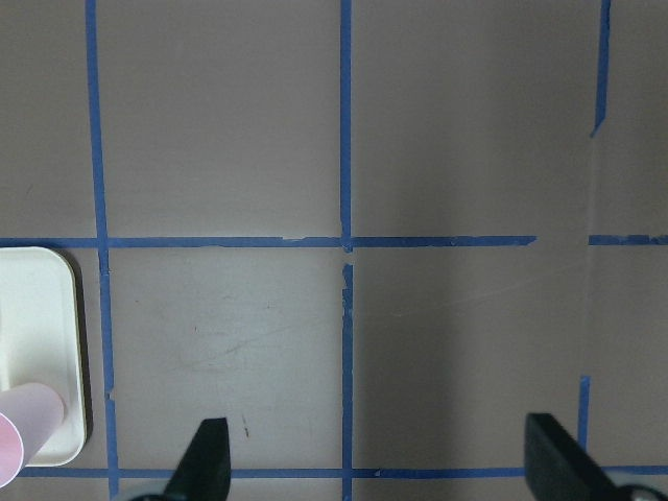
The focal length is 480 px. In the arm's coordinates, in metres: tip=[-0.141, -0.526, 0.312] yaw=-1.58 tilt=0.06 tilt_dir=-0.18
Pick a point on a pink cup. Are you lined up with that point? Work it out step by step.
Pink cup: at (31, 407)
Spot straight below the gripper: (349, 292)
Gap right in the image: about -0.293 m
Gap up in the image: about -0.095 m
Image right, in the arm's axes = (cos(yaw), sin(yaw)) = (cos(-1.58), sin(-1.58)) = (-0.009, -1.000)
Image up, in the arm's axes = (-sin(yaw), cos(yaw)) = (1.000, -0.009)
Move = gap right * image right + gap up * image up = -0.293 * (-0.009, -1.000) + (-0.095) * (1.000, -0.009) = (-0.092, 0.294) m
Target = tip + move = (-0.141, -0.526) + (-0.092, 0.294) = (-0.233, -0.232) m
Length of the move = sqrt((-0.092)^2 + 0.294^2) = 0.308 m
Lined up (within 0.02 m)? 0.308 >= 0.02, so no
